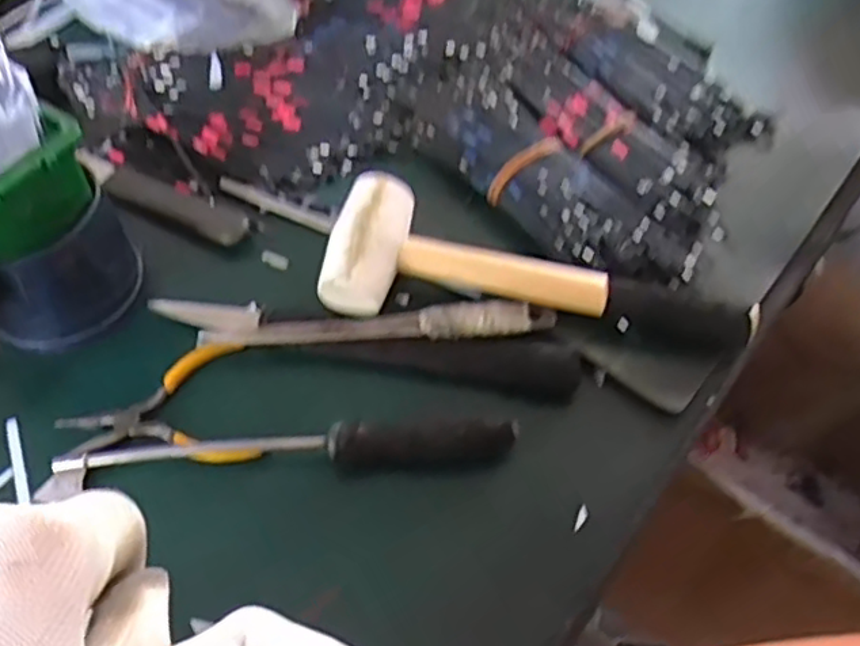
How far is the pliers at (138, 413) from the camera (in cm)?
44.2
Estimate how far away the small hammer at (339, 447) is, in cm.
41.6
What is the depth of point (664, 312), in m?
0.433
